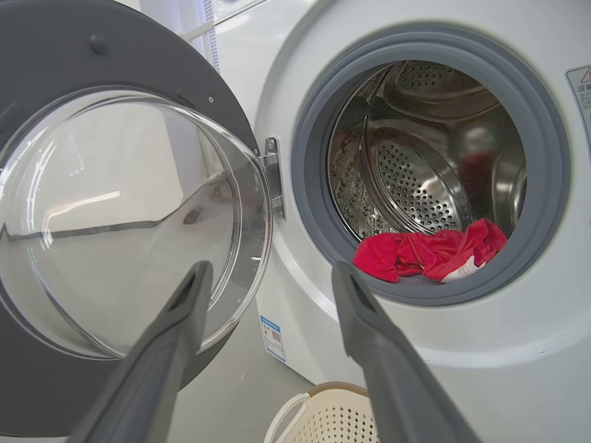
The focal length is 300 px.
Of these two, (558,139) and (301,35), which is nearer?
(558,139)

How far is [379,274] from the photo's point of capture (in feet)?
1.507

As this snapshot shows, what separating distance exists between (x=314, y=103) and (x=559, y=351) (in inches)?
15.02

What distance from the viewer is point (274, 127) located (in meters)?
0.473

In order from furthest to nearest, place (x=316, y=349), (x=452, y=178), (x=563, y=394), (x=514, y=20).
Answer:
(x=452, y=178) > (x=316, y=349) > (x=563, y=394) > (x=514, y=20)

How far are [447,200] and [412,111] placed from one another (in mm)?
207

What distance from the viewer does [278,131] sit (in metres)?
0.474

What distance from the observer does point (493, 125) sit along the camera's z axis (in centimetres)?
57.6

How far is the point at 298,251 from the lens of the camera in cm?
53.8

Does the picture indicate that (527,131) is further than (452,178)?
No

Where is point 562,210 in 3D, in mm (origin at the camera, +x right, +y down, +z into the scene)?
(236, -10, 286)

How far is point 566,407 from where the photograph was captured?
12.43 inches

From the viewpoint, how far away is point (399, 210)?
29.34 inches

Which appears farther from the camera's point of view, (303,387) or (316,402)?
(303,387)

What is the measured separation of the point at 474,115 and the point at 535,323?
0.407m

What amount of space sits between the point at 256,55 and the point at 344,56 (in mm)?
139

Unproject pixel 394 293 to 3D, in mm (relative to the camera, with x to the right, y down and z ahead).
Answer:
(136, 99, 434)

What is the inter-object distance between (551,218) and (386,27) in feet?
0.805

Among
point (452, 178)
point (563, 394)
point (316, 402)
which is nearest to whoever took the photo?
point (563, 394)

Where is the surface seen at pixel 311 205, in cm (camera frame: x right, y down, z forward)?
(2.4, -2.6, 48.9)

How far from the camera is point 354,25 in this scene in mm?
341

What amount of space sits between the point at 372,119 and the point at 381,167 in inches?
4.54

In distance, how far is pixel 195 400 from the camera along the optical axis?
619mm
